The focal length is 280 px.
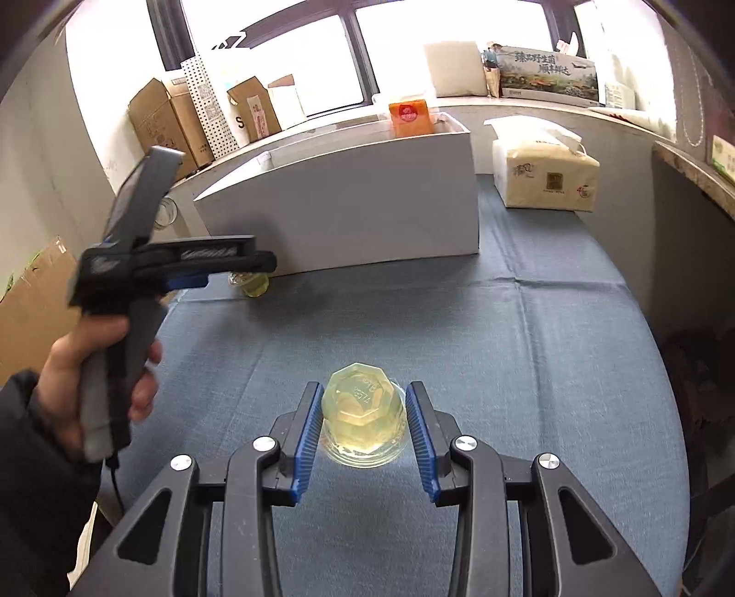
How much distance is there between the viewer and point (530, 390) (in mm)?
152

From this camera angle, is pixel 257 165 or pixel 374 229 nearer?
pixel 374 229

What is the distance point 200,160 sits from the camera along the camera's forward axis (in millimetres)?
692

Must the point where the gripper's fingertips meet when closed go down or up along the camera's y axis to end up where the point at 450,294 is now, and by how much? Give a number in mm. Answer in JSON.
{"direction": "up", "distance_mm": 56}

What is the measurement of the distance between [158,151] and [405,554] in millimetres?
293

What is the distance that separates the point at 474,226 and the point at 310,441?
0.764 ft

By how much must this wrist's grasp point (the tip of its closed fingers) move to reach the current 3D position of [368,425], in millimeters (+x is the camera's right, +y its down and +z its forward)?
(1, 4, -28)

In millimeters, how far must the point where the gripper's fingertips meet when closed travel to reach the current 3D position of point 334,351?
92

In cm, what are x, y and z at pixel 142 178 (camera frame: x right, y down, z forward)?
(-14.7, -9.3, 12.8)

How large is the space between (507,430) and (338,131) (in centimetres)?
43.0

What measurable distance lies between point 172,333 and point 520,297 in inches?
15.04

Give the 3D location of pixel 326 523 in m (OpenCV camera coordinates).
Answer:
(-0.020, 0.115, 0.127)

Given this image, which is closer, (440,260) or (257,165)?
(440,260)

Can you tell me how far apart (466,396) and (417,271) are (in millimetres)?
136

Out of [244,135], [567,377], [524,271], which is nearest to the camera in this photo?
[567,377]

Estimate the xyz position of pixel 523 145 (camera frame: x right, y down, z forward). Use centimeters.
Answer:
(20.2, -21.6, 26.2)

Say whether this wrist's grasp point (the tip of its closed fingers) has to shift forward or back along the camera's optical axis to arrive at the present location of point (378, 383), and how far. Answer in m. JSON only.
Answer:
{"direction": "back", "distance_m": 0.022}

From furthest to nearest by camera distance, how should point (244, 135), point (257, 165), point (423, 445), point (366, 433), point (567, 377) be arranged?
point (244, 135), point (257, 165), point (567, 377), point (366, 433), point (423, 445)

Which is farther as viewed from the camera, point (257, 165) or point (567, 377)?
point (257, 165)

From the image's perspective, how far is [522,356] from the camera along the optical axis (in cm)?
17.0

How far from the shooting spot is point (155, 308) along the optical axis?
6.06 inches

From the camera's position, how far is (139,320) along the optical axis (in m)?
0.144

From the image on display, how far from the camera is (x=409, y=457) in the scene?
14.6 centimetres

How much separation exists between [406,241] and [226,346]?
203 mm

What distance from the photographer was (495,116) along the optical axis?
33.1 cm

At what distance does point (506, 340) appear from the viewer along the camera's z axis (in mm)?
183

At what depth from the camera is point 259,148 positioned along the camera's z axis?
460 millimetres
